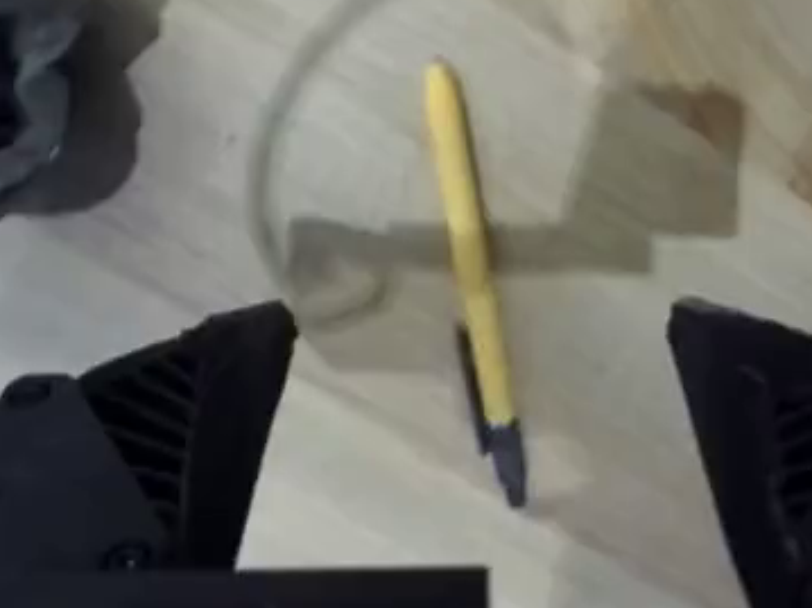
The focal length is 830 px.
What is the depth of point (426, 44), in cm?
23.6
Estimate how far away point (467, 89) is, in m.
0.24
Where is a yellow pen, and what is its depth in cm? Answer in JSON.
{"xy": [482, 346], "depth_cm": 25.8}
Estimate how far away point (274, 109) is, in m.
0.25
